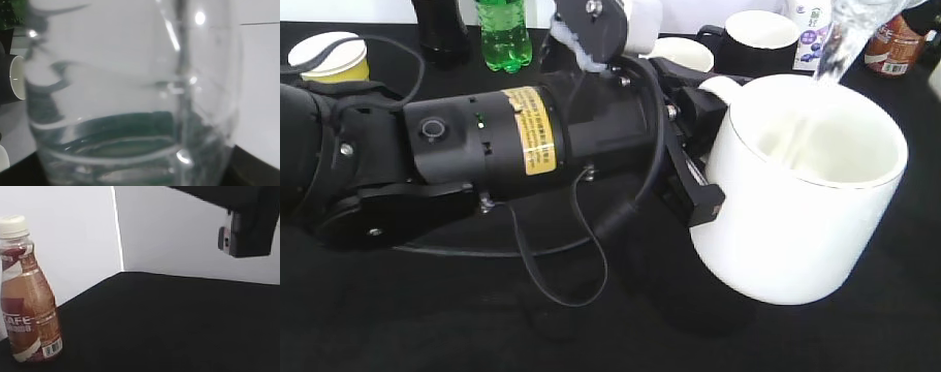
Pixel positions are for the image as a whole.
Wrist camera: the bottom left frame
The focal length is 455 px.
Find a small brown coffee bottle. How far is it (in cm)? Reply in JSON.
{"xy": [27, 295], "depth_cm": 49.5}
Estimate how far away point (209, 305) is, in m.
0.649
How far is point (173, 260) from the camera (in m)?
0.783
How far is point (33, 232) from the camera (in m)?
0.623
